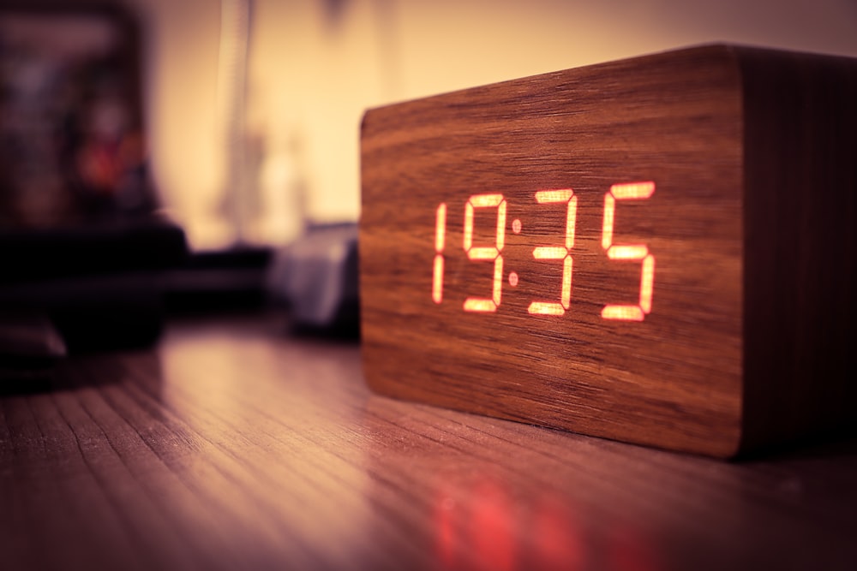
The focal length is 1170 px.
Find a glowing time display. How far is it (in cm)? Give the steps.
Pixel: (549, 251)
Opposite edges: (434, 251), (652, 254)
Apparent size = √((652 - 434)² + (254 - 251)²) = 218 px
Real size ≈ 4.2 cm
Distance from the camera = focal length × real size / apparent size = 1170 × 4.2 / 218 = 22.5 cm
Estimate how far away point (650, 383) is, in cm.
21.3
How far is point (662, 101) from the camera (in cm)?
20.8
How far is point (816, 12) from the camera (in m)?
0.250
